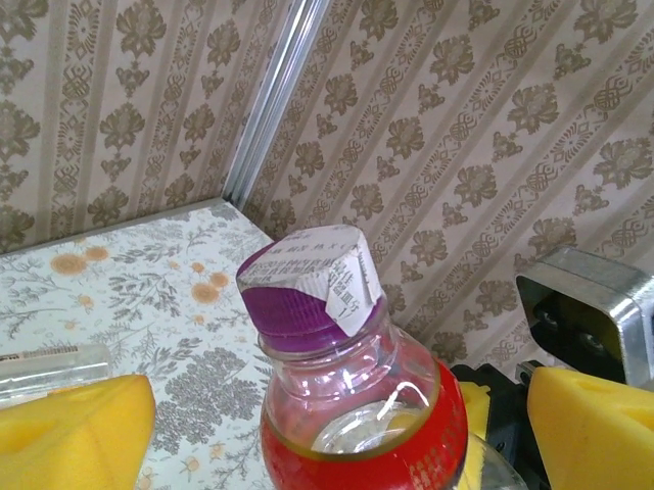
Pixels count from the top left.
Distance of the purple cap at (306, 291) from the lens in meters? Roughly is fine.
0.08
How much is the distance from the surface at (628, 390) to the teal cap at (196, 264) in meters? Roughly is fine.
not in the image
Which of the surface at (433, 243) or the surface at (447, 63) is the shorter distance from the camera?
surface at (447, 63)
